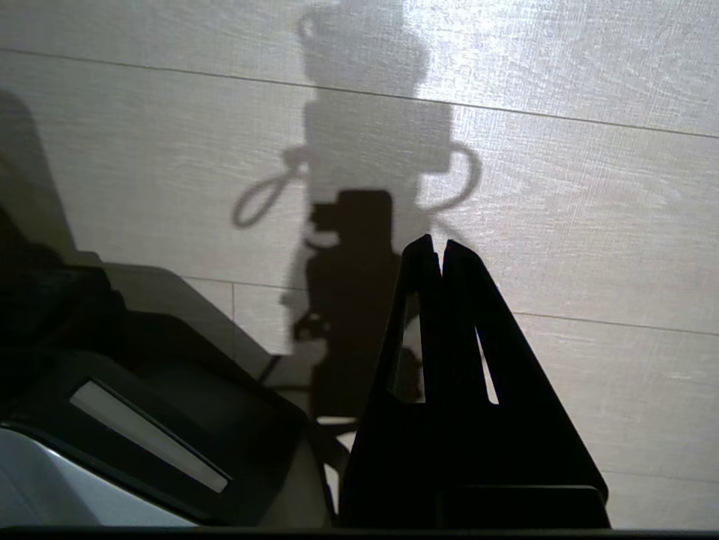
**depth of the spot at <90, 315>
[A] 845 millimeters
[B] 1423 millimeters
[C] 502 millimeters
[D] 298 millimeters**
[C]

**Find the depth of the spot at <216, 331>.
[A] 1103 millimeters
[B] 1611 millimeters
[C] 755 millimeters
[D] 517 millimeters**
[D]

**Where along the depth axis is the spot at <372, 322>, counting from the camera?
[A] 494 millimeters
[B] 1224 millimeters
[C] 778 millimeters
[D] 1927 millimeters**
[A]

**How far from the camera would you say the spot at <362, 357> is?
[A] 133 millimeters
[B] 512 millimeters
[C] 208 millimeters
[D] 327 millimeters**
[B]

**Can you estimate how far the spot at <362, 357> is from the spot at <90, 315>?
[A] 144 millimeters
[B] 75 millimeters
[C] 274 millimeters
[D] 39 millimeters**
[C]

